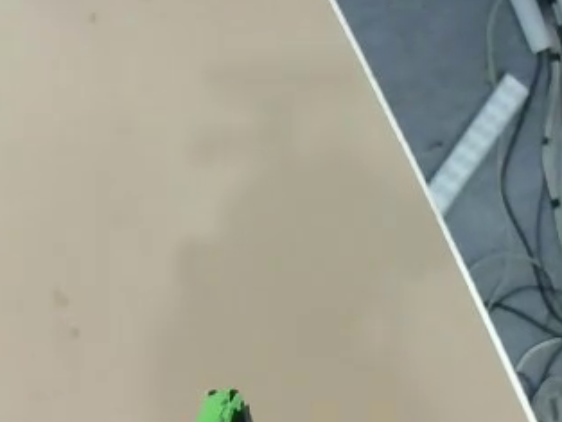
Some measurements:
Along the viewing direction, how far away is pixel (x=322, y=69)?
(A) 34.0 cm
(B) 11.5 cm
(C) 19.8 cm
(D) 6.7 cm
(A) 34.0 cm

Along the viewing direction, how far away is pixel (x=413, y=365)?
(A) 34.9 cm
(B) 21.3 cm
(A) 34.9 cm

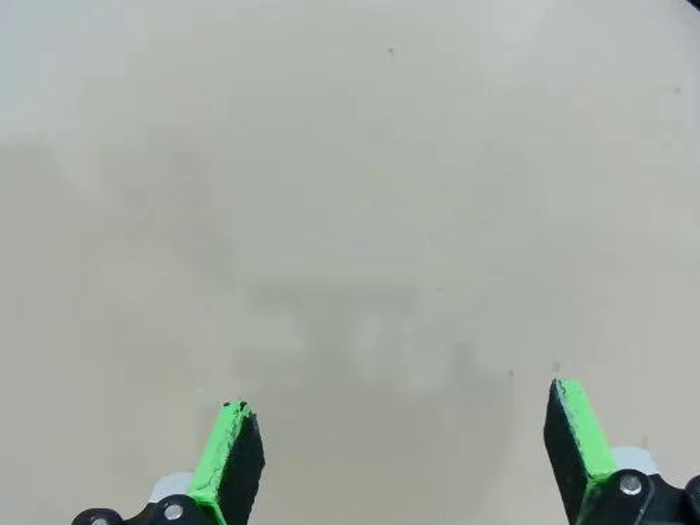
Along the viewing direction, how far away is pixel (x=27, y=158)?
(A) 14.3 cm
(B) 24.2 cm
(B) 24.2 cm

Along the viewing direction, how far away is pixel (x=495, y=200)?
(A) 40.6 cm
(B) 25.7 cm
(B) 25.7 cm

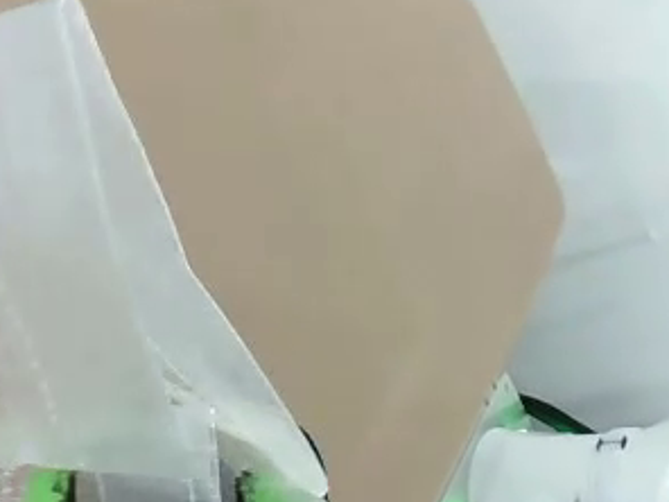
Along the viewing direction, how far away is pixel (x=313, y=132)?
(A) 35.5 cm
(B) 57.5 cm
(B) 57.5 cm

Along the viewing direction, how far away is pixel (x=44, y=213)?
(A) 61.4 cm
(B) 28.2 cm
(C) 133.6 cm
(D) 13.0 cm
(D) 13.0 cm

